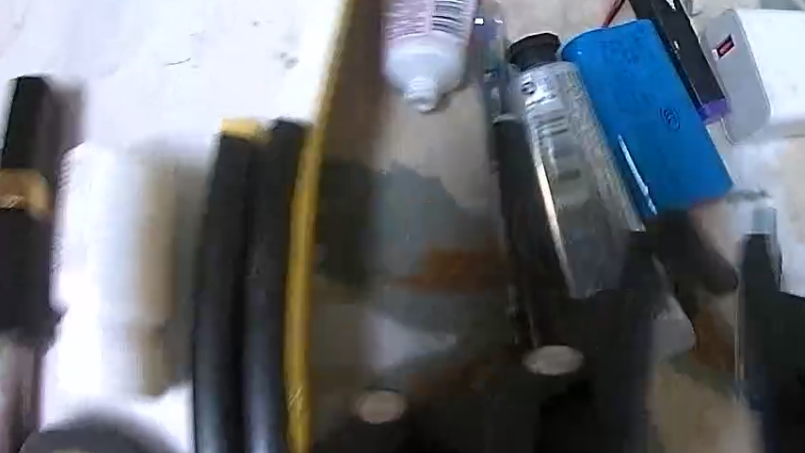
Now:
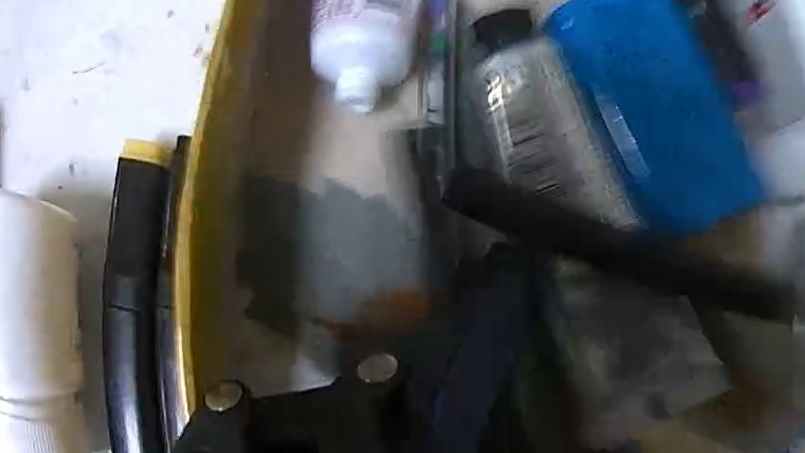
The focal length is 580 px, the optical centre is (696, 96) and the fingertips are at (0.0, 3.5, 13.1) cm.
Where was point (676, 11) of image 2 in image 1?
[662, 45]
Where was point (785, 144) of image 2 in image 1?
[745, 152]
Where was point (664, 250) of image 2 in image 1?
[654, 222]
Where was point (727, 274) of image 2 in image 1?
[698, 250]
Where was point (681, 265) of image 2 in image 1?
[662, 241]
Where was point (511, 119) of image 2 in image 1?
[542, 118]
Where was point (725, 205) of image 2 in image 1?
[698, 197]
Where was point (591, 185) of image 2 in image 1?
[601, 171]
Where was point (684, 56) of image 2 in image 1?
[668, 80]
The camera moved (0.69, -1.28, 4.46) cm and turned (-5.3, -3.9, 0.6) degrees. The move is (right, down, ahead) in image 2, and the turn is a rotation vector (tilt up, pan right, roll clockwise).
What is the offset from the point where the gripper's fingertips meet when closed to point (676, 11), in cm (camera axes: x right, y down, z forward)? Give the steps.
In image 1: (662, 45)
Lens distortion: small
With the camera's turn undone = (662, 45) rotated by (5.3, 3.9, -0.6) degrees = (701, -9)
Parallax in x = 701 - 676 = 25 px
Pixels from centre = 701 - 696 = 5 px
Depth = (focal length · move right - pixels from centre · move ahead) / parallax = (580 · 0.69 - 5 · 4.46) / 25 = (400.2 - 22.3) / 25 = 377.9 / 25 = 15.1 cm
Right of the camera = (x - centre x) · depth / focal length = (676 - 696) · 15.1 / 580 = -0.5 cm
Down from the camera = (y - centre y) · depth / focal length = (11 - 96) · 15.1 / 580 = -2.2 cm
Offset = (right, down, depth) - fingertips = (-0.5, -2.2, 15.1) - (0.0, 3.5, 13.1) = (-0.5, -5.7, 2.0) cm
Between the fingers? no
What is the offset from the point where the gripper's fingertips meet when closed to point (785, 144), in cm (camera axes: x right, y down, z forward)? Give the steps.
In image 1: (745, 152)
Lens distortion: small
With the camera's turn undone = (745, 152) rotated by (5.3, 3.9, -0.6) degrees = (785, 98)
Parallax in y = 98 - 144 = -46 px
Pixels from centre = 98 - 96 = 2 px
Depth = (focal length · move down - pixels from centre · move ahead) / parallax = (580 · (-1.28) - 2 · 4.46) / (-46) = (-742.4 - 8.92) / (-46) = -751.32 / (-46) = 16.3 cm
Right of the camera = (x - centre x) · depth / focal length = (785 - 696) · 16.3 / 580 = 2.5 cm
Down from the camera = (y - centre y) · depth / focal length = (144 - 96) · 16.3 / 580 = 1.3 cm
Offset = (right, down, depth) - fingertips = (2.5, 1.3, 16.3) - (0.0, 3.5, 13.1) = (2.5, -2.2, 3.2) cm
Between the fingers? no
